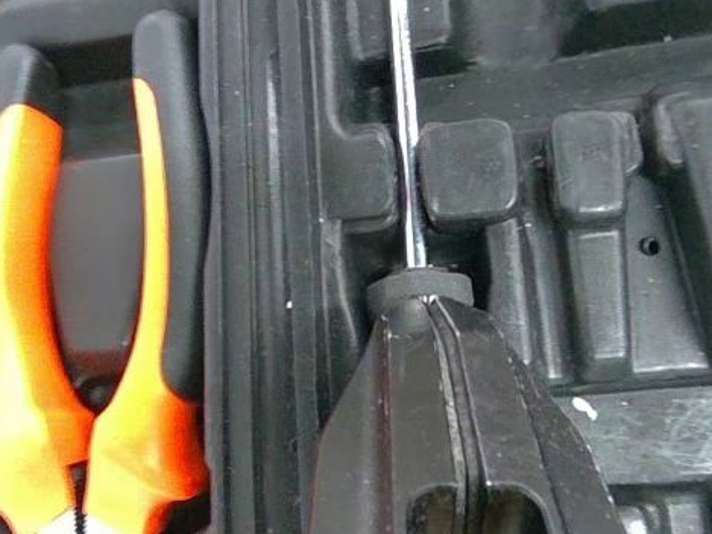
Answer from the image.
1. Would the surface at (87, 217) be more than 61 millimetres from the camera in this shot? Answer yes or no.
Yes
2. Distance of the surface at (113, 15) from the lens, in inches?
4.8 inches
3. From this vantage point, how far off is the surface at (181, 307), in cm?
10.1 centimetres
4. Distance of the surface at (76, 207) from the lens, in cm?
11.7 centimetres
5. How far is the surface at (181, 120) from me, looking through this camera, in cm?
10.9 centimetres
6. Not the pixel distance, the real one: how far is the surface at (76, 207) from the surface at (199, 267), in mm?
33 millimetres
